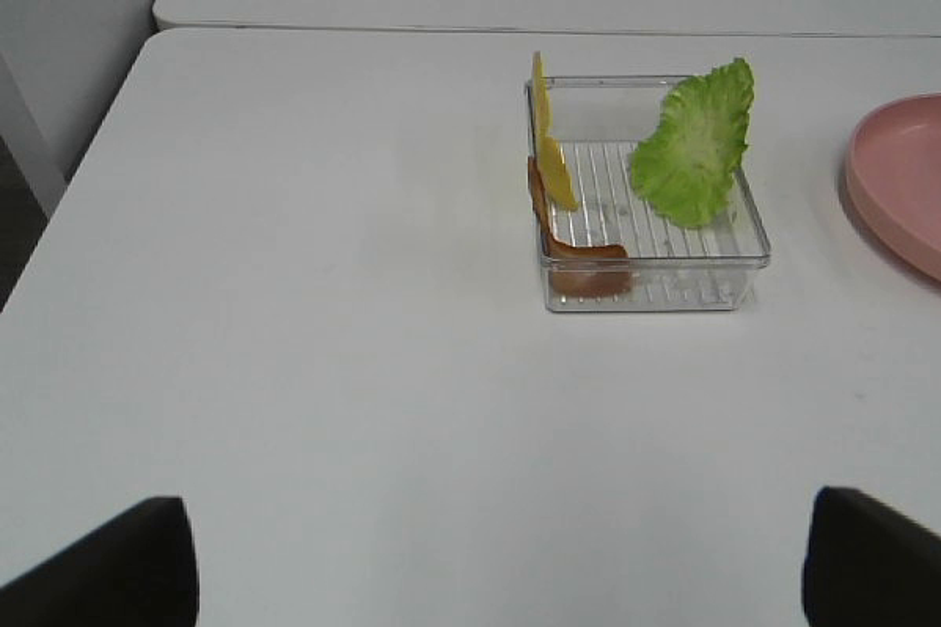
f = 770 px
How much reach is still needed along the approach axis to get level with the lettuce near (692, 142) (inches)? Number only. 16.6
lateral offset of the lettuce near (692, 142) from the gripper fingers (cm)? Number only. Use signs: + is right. 13.2
